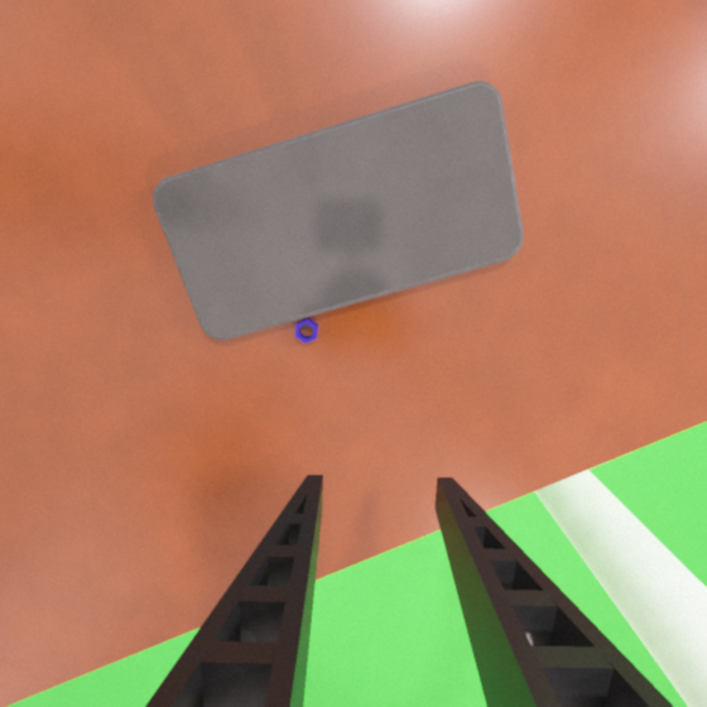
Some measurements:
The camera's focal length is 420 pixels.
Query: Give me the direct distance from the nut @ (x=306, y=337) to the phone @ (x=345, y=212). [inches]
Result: 2.2 in
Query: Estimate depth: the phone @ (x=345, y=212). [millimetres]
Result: 173 mm
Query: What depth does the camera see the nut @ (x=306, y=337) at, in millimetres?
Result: 193 mm
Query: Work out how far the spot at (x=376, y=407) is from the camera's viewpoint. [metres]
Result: 0.206 m
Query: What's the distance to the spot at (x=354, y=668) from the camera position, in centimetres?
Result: 135.2 cm
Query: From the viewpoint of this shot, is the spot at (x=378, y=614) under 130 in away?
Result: yes
